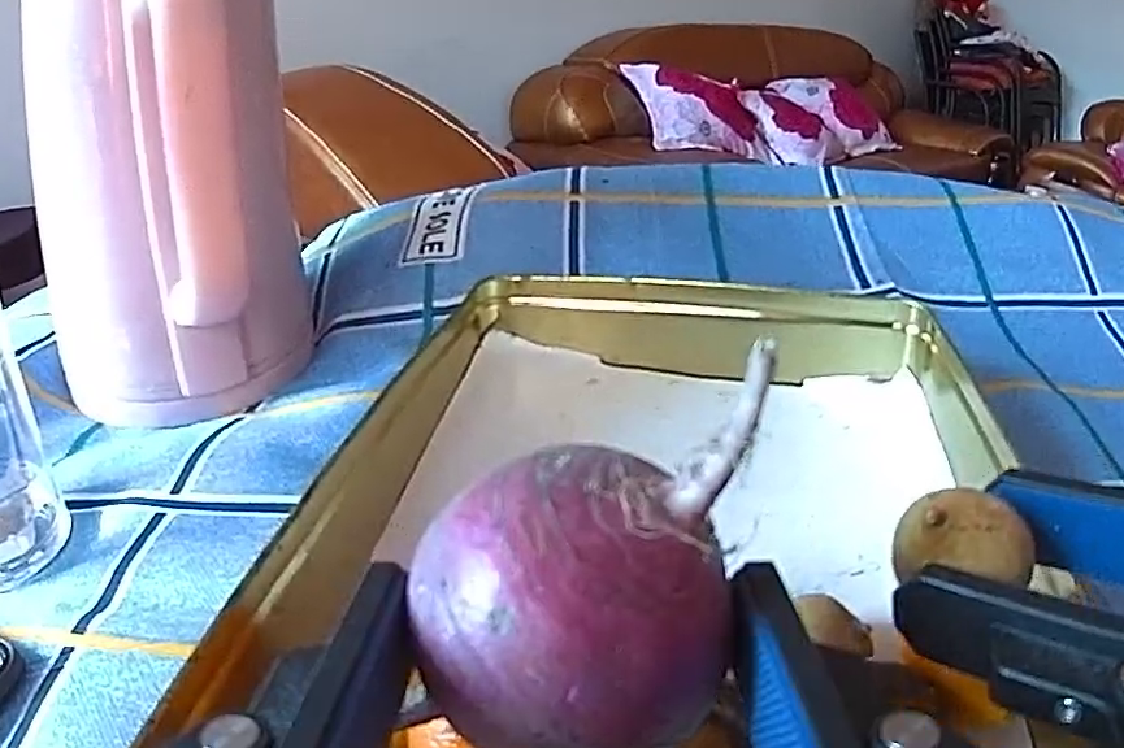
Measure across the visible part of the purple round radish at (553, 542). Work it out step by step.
True span ≈ 4.0 cm
Opposite edges: (431, 522), (724, 571)
Apparent span = √((724 - 431)² + (571 - 522)²) = 297 px
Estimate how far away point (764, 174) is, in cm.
45.9
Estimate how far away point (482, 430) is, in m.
0.30
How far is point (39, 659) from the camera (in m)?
0.20
